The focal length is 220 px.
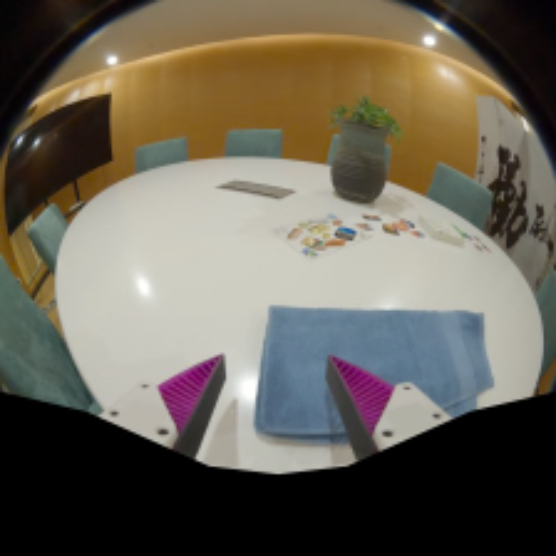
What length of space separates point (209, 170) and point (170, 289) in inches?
40.03

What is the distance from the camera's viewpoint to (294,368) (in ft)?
0.73

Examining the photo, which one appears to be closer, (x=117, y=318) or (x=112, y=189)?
(x=117, y=318)

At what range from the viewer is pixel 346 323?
0.27 meters

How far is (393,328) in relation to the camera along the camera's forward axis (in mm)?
266

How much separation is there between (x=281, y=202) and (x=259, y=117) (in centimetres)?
259.8

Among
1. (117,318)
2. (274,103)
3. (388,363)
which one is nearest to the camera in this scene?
(388,363)

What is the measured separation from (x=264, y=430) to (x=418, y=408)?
0.15 m

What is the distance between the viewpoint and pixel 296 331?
0.860ft

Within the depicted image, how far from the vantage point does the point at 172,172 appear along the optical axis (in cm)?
116.4

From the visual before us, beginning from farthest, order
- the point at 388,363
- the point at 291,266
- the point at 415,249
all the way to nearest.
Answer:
the point at 415,249
the point at 291,266
the point at 388,363

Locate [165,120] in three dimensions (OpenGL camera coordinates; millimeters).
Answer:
(-1595, 2209, -2104)

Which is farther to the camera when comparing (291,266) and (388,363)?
(291,266)

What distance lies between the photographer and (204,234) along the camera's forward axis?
49.0 cm

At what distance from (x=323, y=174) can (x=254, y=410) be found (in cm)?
107.5

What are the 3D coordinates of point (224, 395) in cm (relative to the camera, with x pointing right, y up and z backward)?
(-6.0, -13.3, -21.3)

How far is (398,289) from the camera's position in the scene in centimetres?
35.5

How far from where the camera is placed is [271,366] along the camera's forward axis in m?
0.22

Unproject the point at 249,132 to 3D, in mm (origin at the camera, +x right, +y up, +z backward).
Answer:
(-239, 1194, -1496)

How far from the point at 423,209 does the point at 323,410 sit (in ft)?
2.94

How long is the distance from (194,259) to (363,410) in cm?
40.0

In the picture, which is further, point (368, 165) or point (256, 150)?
point (256, 150)

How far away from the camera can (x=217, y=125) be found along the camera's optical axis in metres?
2.41
